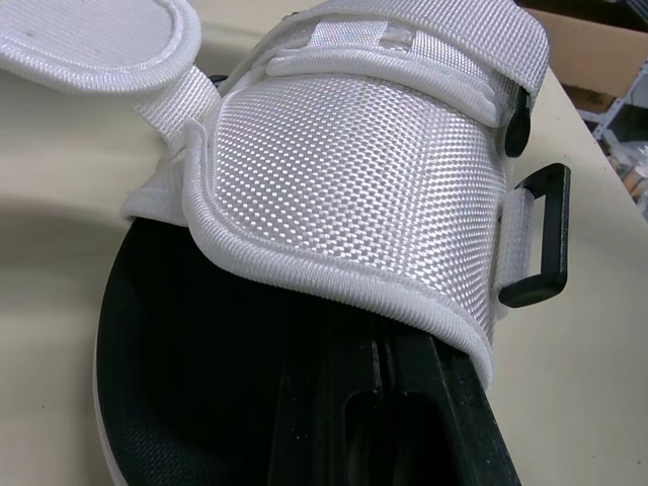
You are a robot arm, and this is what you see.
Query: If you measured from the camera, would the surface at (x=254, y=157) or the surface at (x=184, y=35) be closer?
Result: The surface at (x=254, y=157)
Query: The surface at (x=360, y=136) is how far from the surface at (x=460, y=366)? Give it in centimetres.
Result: 4.6 cm
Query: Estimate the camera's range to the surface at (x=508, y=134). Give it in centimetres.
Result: 9.8 cm
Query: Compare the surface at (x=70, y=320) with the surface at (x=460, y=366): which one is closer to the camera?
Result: The surface at (x=460, y=366)
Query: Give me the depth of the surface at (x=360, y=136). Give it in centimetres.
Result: 7.9 cm
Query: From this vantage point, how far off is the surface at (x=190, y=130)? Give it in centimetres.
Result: 9.1 cm
